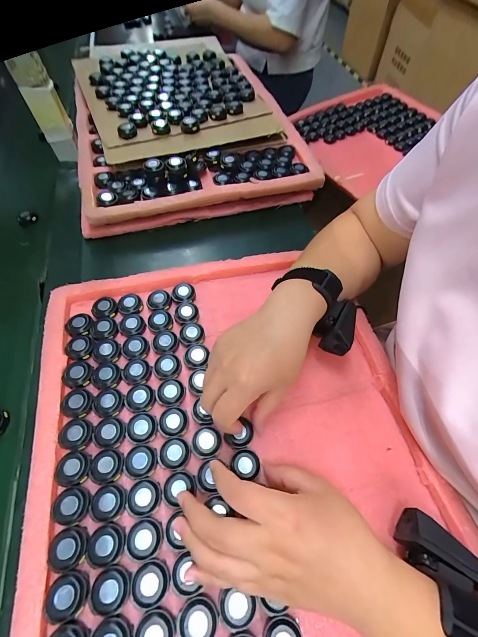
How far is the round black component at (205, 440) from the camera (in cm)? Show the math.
Edges: (206, 426), (206, 458)
Physical size ≈ 3.1 cm
Apparent size = 458 - 426 = 32 px
Focal length ≈ 300 px
Distance = focal length * physical size / apparent size = 300 * 3.1 / 32 = 29.1 cm
